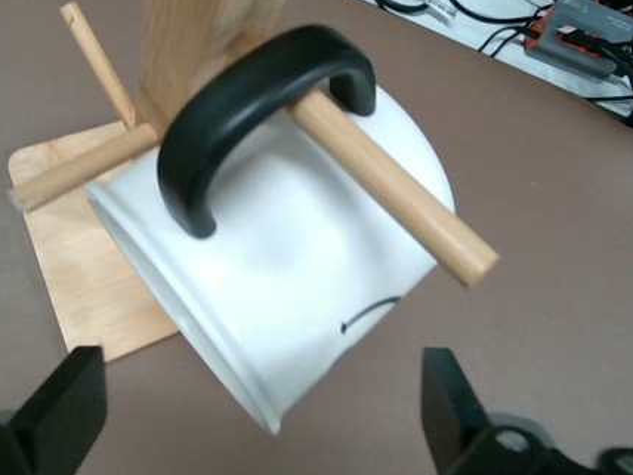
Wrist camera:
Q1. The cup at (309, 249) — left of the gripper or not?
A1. No.

